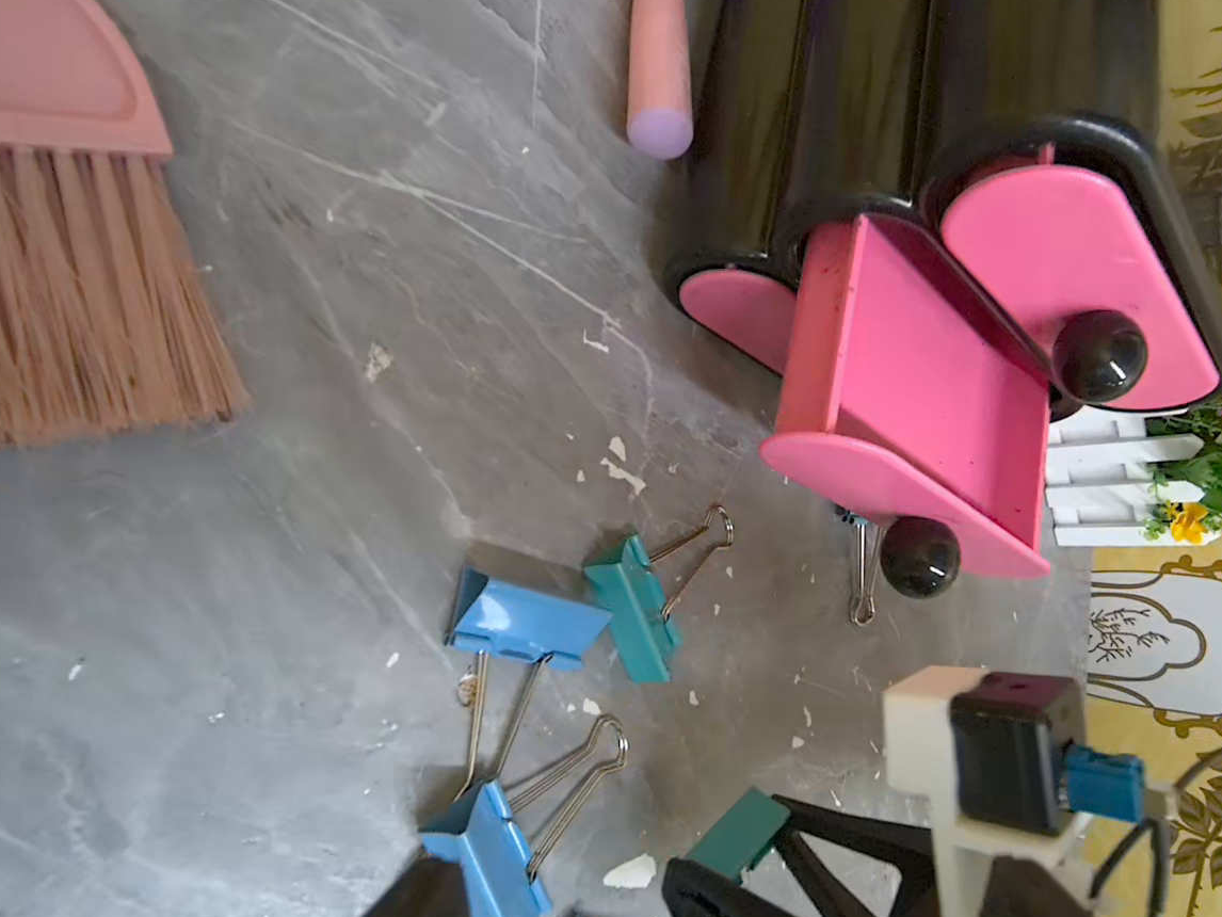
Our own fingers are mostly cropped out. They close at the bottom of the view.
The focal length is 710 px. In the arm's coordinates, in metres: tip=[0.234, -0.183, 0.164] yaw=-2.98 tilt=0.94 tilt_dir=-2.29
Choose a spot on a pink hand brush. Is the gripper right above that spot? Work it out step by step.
Pink hand brush: at (656, 129)
Where the gripper would land: (312, 716)
Gap right in the image ≈ 0.102 m
Gap up in the image ≈ 0.193 m
Image right, in the arm's axes = (cos(yaw), sin(yaw)) = (cos(-2.98), sin(-2.98)) = (-0.987, -0.161)
Image up, in the arm's axes = (-sin(yaw), cos(yaw)) = (0.161, -0.987)
Move = gap right × image right + gap up × image up = 0.102 × (-0.987, -0.161) + 0.193 × (0.161, -0.987) = (-0.070, -0.207) m
Target = tip + move = (0.234, -0.183) + (-0.070, -0.207) = (0.164, -0.390) m
Distance to move = √((-0.070)² + (-0.207)²) = 0.219 m
Lined up (within 0.02 m)? 0.219 ≥ 0.02, so no
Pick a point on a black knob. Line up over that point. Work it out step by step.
Black knob: at (918, 547)
Where the gripper would land: (312, 716)
Gap right in the image ≈ 0.176 m
Gap up in the image ≈ 0.044 m
Image right, in the arm's axes = (cos(yaw), sin(yaw)) = (cos(-2.98), sin(-2.98)) = (-0.987, -0.161)
Image up, in the arm's axes = (-sin(yaw), cos(yaw)) = (0.161, -0.987)
Move = gap right × image right + gap up × image up = 0.176 × (-0.987, -0.161) + 0.044 × (0.161, -0.987) = (-0.167, -0.072) m
Target = tip + move = (0.234, -0.183) + (-0.167, -0.072) = (0.067, -0.255) m
Distance to move = √((-0.167)² + (-0.072)²) = 0.182 m
Already lined up (within 0.02 m)? 0.182 ≥ 0.02, so no
